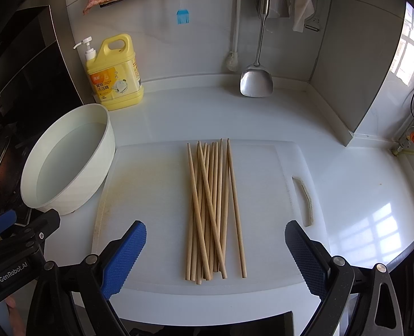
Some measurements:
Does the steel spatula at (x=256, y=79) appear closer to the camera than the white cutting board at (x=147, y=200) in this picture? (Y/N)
N

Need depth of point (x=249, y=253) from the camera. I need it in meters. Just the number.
0.218

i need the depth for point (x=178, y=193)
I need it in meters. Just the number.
0.276

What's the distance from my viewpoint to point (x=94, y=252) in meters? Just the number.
0.218

